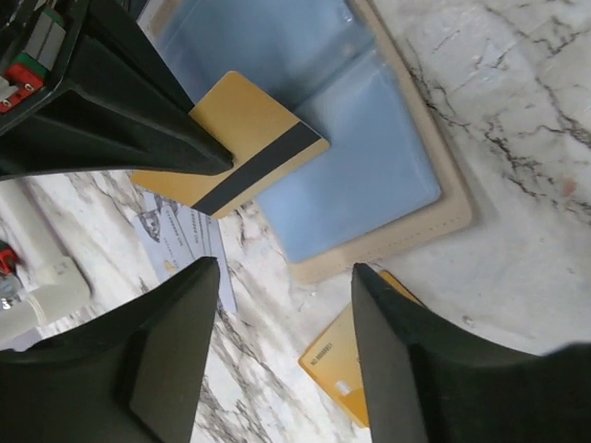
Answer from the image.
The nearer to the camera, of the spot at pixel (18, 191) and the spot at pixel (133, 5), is the spot at pixel (133, 5).
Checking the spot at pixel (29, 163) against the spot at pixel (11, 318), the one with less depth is the spot at pixel (29, 163).
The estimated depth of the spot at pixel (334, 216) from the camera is 19.4 cm.
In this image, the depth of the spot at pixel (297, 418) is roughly 27.2 cm.
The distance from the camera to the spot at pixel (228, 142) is 17.8 cm.
